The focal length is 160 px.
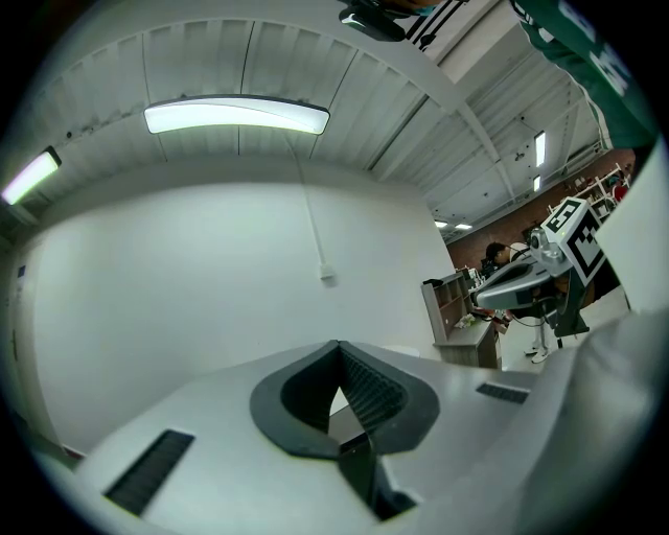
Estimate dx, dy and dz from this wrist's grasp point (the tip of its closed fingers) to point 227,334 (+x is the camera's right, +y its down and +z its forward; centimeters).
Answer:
(-61.7, 33.9, 62.9)

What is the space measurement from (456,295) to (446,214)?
124.32 inches

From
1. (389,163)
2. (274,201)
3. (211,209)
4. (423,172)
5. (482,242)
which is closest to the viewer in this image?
(211,209)

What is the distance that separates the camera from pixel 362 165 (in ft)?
5.561

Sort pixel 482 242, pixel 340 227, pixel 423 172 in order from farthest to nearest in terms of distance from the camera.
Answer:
pixel 482 242
pixel 423 172
pixel 340 227

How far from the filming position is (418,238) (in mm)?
1738

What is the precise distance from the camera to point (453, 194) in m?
2.722

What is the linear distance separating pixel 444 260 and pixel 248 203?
2.295 metres

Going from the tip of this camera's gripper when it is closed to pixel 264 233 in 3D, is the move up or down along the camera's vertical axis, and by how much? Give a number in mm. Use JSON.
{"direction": "up", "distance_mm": 272}

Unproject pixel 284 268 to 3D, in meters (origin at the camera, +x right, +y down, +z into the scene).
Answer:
(-0.335, 0.018, 1.003)

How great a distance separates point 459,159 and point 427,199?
41.14 inches

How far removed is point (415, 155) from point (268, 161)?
5.761 ft

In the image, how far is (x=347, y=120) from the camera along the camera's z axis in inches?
44.06

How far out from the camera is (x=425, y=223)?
76.66 inches

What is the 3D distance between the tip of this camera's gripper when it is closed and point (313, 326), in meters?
0.925

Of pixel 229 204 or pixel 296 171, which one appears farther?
pixel 296 171

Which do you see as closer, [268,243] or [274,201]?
[268,243]

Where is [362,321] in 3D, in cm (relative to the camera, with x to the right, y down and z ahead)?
(19.1, 41.0, 110.3)

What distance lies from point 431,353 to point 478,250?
5.822 metres

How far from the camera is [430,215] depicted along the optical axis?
2084 mm

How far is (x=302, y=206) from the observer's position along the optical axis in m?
1.213

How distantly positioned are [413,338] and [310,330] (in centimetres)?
93.0

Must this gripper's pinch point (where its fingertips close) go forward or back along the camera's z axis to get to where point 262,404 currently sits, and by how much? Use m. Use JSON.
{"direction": "back", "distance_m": 0.061}

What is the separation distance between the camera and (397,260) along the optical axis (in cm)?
145.6

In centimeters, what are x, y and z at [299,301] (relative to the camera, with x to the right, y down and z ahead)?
(-23.2, 23.1, 97.4)

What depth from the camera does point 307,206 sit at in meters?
1.236

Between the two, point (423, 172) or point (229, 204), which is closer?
point (229, 204)
